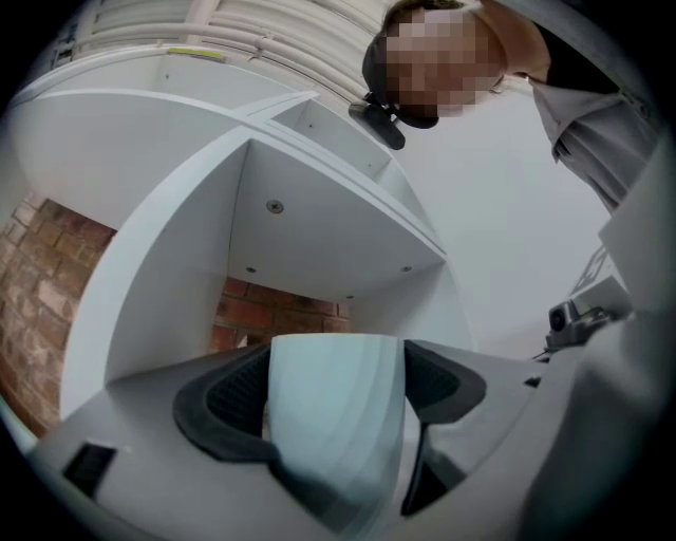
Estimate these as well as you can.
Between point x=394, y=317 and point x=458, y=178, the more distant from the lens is point x=458, y=178.
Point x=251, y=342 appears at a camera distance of 288 mm.
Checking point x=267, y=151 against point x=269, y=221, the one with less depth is point x=267, y=151.
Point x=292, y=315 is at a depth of 360 mm.
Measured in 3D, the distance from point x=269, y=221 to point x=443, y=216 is 670 mm.
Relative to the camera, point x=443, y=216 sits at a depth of 560 mm.
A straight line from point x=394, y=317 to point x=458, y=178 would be 692 mm long.
